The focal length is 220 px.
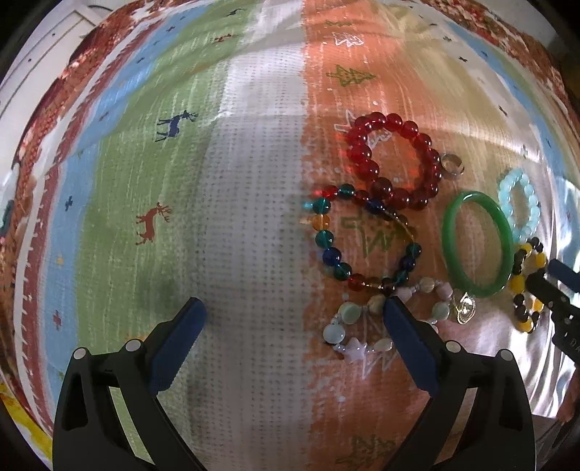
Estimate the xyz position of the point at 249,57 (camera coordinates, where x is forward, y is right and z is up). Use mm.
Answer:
(149, -40, 165)

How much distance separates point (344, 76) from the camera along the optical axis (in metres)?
0.15

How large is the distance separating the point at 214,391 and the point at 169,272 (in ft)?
0.24

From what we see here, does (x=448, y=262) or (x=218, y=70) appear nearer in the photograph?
(x=448, y=262)

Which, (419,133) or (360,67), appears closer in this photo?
(419,133)

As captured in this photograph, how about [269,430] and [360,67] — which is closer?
[269,430]

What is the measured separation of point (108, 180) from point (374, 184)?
7.92 inches

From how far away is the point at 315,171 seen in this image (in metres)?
0.13

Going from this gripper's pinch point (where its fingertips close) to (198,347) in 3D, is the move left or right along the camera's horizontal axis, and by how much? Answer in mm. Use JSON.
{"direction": "left", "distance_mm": 51}

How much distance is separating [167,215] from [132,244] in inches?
1.29

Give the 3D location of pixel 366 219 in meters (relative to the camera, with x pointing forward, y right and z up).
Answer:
(0.119, 0.040, 0.011)

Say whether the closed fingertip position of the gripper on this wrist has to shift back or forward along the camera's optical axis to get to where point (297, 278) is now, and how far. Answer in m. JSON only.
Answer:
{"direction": "back", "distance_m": 0.019}

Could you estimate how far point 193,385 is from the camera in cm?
9.5

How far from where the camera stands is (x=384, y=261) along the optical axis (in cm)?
11.3

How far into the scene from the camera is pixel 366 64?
15.2cm

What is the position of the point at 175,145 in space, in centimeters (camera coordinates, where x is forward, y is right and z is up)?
(13.4, -8.6, 6.7)

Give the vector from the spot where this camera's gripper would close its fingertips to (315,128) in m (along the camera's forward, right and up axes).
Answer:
(0.003, 0.014, 0.108)

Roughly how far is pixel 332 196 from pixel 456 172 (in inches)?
3.86

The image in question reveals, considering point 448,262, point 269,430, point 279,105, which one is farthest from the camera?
point 279,105

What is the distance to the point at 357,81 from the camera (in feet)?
0.48

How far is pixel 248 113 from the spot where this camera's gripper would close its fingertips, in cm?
12.9

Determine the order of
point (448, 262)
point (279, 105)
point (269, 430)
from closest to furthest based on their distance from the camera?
point (269, 430), point (448, 262), point (279, 105)

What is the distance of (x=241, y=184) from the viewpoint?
0.408ft

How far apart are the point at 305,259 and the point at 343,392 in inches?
3.00

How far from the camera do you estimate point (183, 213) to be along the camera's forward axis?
0.397 ft

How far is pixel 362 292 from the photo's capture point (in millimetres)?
109

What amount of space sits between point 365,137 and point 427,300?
107mm
